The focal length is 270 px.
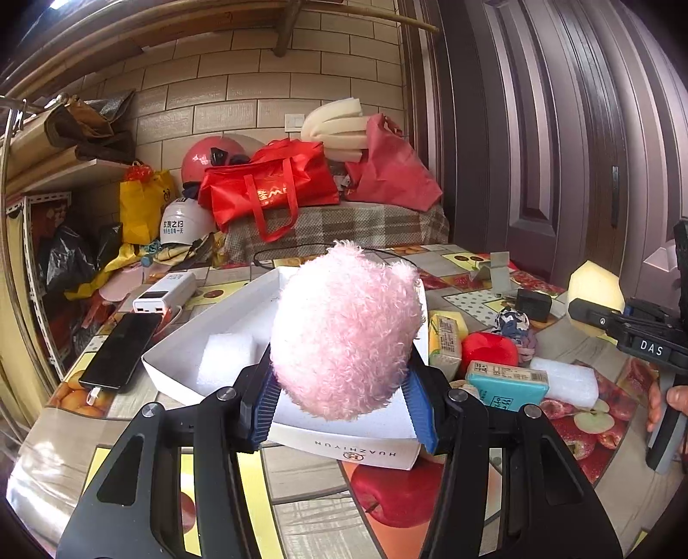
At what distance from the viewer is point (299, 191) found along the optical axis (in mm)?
700

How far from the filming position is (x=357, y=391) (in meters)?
0.080

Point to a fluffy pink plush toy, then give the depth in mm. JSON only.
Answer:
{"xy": [344, 331], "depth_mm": 86}

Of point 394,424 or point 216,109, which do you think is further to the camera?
point 216,109

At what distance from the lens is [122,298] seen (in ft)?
1.956

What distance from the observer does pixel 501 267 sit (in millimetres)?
446

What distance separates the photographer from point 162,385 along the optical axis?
0.185 m

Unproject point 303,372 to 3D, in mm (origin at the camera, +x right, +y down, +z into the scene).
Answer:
(-12, 30, 82)

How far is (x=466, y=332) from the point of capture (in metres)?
0.275

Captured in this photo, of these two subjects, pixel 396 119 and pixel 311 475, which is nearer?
pixel 311 475

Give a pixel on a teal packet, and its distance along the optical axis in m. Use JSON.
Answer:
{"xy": [508, 383], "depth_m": 0.161}

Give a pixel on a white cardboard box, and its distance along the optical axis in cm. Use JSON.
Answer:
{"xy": [181, 344], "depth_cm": 24.3}

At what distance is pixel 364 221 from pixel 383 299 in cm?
72.8

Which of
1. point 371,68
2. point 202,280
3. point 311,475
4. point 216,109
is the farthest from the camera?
point 371,68

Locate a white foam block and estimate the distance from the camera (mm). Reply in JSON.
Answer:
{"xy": [226, 359], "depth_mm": 232}

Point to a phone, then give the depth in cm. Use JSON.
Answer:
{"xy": [123, 351], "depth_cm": 22.9}

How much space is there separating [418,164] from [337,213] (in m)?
0.322

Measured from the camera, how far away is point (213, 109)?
0.817 metres

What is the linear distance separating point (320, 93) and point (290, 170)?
22.17 inches

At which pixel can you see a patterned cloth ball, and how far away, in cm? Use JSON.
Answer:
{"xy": [514, 325], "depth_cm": 26.9}

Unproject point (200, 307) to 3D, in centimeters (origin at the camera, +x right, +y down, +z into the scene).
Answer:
(-23.6, 4.4, 40.1)

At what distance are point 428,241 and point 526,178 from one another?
0.433 m

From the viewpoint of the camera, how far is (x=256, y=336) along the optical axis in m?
0.312
